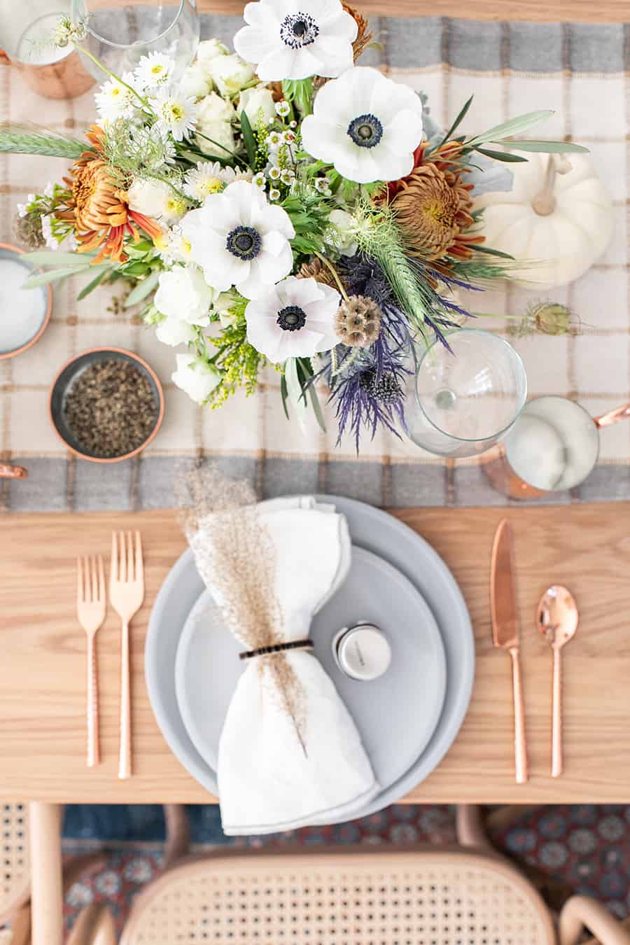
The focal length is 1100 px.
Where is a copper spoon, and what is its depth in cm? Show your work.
Location: (557, 635)
Edges: (557, 584), (557, 777)
Size in the image = 777 - 584 = 193 px
Physical size ≈ 16.5 cm
Distance = focal length × physical size / size in the image = 1100 × 16.5 / 193 = 94.0 cm
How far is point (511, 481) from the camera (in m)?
0.931
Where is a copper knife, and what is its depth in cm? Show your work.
Location: (509, 634)
Edges: (502, 519), (522, 783)
Size in the image = √((522 - 502)² + (783 - 519)²) = 265 px
Physical size ≈ 22.7 cm
Distance = focal length × physical size / size in the image = 1100 × 22.7 / 265 = 94.2 cm
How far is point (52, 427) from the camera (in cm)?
92.6
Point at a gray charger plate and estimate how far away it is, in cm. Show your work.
Location: (365, 537)
Edges: (145, 666), (467, 620)
Size in the image = √((467 - 145)² + (666 - 620)²) = 325 px
Physical size ≈ 27.5 cm
Distance = focal length × physical size / size in the image = 1100 × 27.5 / 325 = 93.1 cm
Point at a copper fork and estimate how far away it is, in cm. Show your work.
Location: (127, 612)
Edges: (123, 778), (127, 532)
Size in the image = √((127 - 123)² + (778 - 532)²) = 246 px
Physical size ≈ 21.0 cm
Distance = focal length × physical size / size in the image = 1100 × 21.0 / 246 = 93.9 cm
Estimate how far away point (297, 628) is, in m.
0.895
